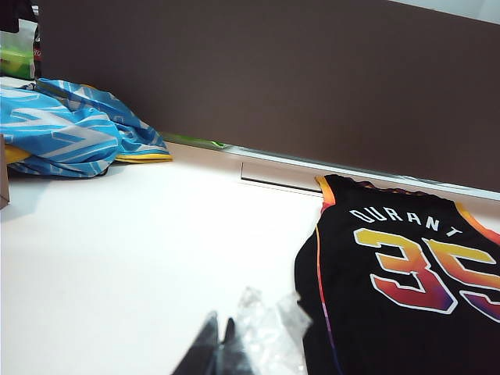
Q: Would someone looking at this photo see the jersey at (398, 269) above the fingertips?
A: Yes.
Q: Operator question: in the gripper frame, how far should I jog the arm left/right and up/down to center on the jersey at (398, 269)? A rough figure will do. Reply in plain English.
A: To center the jersey at (398, 269) on the tool axis, the gripper moves 0.19 m right and 0.24 m down.
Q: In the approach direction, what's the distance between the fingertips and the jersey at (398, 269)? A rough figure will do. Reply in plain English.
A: The forward offset of the jersey at (398, 269) from the gripper's fingertips along the tool axis is 0.29 m.
